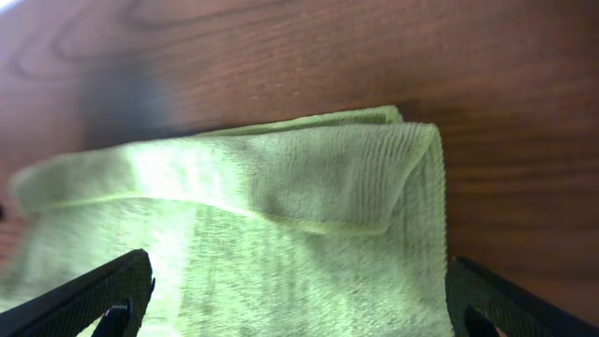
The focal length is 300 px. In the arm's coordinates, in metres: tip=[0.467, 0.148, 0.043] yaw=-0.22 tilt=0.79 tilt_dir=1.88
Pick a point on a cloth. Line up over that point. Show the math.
Cloth: pixel (282, 213)
Going straight down, the gripper lands at: (345, 267)
Error right in the picture ≈ -0.030 m
Error up in the picture ≈ 0.024 m
Picture right, in the arm's axes = (cos(yaw), sin(yaw)) = (cos(-0.22), sin(-0.22)) = (0.976, -0.218)
Picture up, in the arm's axes = (-sin(yaw), cos(yaw)) = (0.218, 0.976)
Move = error right * picture right + error up * picture up = -0.030 * (0.976, -0.218) + 0.024 * (0.218, 0.976) = (-0.024, 0.030) m
Target = tip + move = (0.467, 0.148) + (-0.024, 0.030) = (0.443, 0.178) m
Distance to move = sqrt((-0.024)^2 + 0.030^2) = 0.038 m
Already lined up (within 0.02 m)? 0.038 >= 0.02, so no
